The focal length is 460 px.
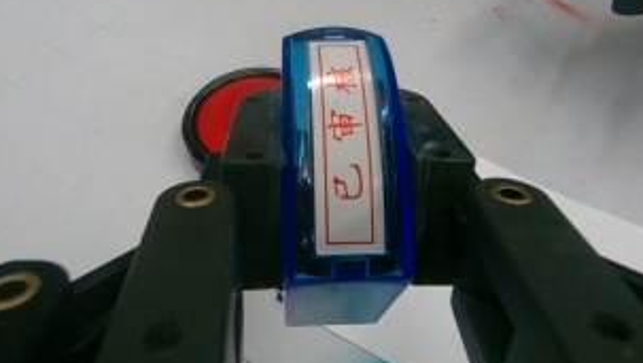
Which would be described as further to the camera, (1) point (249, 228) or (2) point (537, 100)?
(2) point (537, 100)

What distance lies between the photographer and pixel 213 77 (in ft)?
0.789

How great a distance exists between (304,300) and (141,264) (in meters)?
0.039

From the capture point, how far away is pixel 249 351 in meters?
0.161

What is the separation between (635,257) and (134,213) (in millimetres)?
207

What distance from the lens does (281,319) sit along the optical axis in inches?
6.65

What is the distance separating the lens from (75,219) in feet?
0.610

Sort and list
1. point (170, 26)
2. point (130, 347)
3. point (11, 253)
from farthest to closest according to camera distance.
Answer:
point (170, 26) → point (11, 253) → point (130, 347)

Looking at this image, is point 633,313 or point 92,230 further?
point 92,230

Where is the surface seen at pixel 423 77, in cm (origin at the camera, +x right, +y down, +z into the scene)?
(5.5, -5.7, 25.0)

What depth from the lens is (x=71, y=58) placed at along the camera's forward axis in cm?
24.2

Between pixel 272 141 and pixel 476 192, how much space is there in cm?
3.8

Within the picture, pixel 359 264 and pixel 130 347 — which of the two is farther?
pixel 359 264

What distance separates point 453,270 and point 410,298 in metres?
0.093

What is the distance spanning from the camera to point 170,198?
0.075m

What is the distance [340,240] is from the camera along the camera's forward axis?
0.082m

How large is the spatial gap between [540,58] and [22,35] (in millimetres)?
297

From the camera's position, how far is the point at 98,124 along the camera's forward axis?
0.216m

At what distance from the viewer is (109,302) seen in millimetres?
69

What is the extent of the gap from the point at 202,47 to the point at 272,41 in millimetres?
40

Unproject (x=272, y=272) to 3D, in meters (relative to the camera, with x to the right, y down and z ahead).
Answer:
(-0.009, 0.017, 0.087)

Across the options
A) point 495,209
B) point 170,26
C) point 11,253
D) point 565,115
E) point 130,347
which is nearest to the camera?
point 130,347

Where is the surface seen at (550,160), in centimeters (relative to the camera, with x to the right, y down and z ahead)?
(10.9, -1.0, 22.2)
